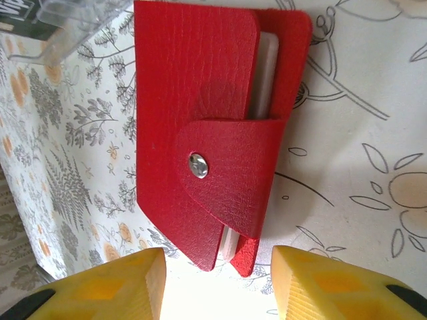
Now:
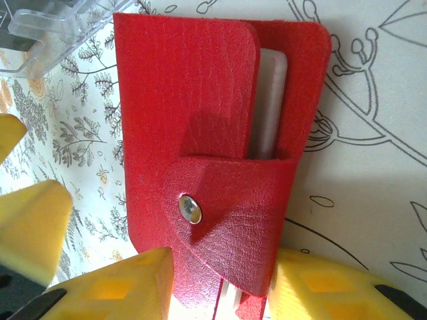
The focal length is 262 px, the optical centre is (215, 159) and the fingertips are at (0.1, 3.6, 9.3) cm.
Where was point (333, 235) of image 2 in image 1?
[306, 180]
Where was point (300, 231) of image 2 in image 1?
[281, 180]
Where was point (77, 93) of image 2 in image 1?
[92, 77]
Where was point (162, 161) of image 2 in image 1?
[174, 127]
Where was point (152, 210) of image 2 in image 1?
[162, 173]
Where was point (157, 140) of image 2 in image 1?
[169, 109]
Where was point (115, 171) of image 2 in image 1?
[125, 146]
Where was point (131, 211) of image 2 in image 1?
[141, 178]
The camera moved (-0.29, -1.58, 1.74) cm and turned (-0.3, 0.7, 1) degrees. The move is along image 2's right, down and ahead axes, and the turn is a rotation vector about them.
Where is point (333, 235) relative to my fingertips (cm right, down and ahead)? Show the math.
Match in image 1: (306, 180)
Lens distortion: small
Without the rotation = (306, 180) rotated by (0.3, -0.7, -1) degrees = (303, 177)
Parallax in y = 177 - 235 = -58 px
Pixels from centre = 177 - 159 = 18 px
Depth = (focal length × move down - pixels from centre × move ahead) / parallax = (262 × (-1.58) - 18 × 1.74) / (-58) = (-413.96 - 31.32) / (-58) = -445.28 / (-58) = 7.7 cm
Right of the camera = (x - centre x) × depth / focal length = (333 - 215) × 7.7 / 262 = 3.5 cm
Down from the camera = (y - centre y) × depth / focal length = (235 - 159) × 7.7 / 262 = 2.2 cm
From the fingertips = (right, down, depth) - fingertips = (3.5, 2.2, 7.7) - (0.1, 3.6, 9.3) = (3.4, -1.4, -1.6) cm
Would closing now pinch that exact spot? no
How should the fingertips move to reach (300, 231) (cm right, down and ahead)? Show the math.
Match in image 1: (281, 180)
Lens distortion: small
Without the rotation = (281, 180) rotated by (0.3, -0.7, -1) degrees = (278, 177)
Parallax in y = 177 - 231 = -54 px
Pixels from centre = 177 - 159 = 18 px
Depth = (focal length × move down - pixels from centre × move ahead) / parallax = (262 × (-1.58) - 18 × 1.74) / (-54) = (-413.96 - 31.32) / (-54) = -445.28 / (-54) = 8.2 cm
Right of the camera = (x - centre x) × depth / focal length = (300 - 215) × 8.2 / 262 = 2.7 cm
Down from the camera = (y - centre y) × depth / focal length = (231 - 159) × 8.2 / 262 = 2.3 cm
From the fingertips = (right, down, depth) - fingertips = (2.7, 2.3, 8.2) - (0.1, 3.6, 9.3) = (2.6, -1.3, -1.1) cm
Would closing now pinch that exact spot? maybe
